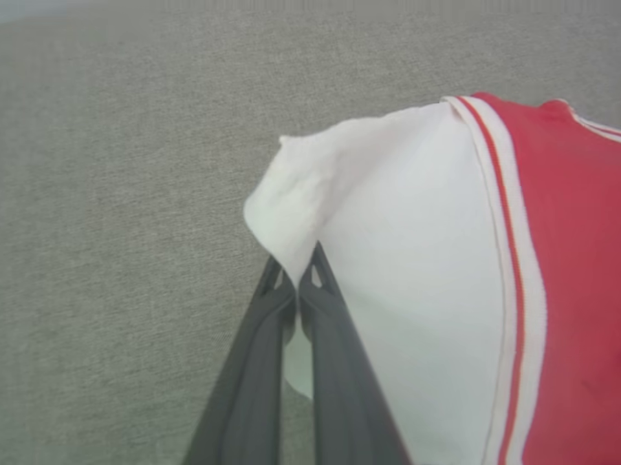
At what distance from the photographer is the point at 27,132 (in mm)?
194

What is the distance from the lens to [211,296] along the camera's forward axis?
0.157 metres

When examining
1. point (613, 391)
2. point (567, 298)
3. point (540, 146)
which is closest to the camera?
point (613, 391)

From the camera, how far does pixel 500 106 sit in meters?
0.181

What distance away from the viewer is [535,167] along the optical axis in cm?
16.9

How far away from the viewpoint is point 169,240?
0.166 metres

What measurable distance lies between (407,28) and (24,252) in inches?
10.87

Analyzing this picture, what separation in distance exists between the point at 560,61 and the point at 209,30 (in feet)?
0.807

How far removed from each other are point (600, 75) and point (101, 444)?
0.359m

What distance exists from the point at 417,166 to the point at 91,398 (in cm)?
19.3

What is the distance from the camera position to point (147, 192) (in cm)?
17.5

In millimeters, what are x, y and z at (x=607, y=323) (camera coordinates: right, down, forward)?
(144, 44, 148)

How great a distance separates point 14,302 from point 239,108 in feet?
0.523

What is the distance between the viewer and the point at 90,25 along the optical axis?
9.17 inches

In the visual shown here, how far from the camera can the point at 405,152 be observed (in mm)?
164

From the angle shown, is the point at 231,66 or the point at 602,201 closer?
the point at 602,201

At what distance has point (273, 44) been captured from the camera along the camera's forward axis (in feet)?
0.700

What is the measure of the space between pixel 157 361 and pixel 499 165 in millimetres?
198

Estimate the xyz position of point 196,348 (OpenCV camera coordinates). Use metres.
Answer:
(-0.053, 0.054, 0.150)

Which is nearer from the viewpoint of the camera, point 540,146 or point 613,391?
point 613,391

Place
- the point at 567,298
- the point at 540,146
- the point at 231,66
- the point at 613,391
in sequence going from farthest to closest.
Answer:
the point at 231,66 → the point at 540,146 → the point at 567,298 → the point at 613,391

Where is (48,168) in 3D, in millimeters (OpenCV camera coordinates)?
(-155, -38, 183)
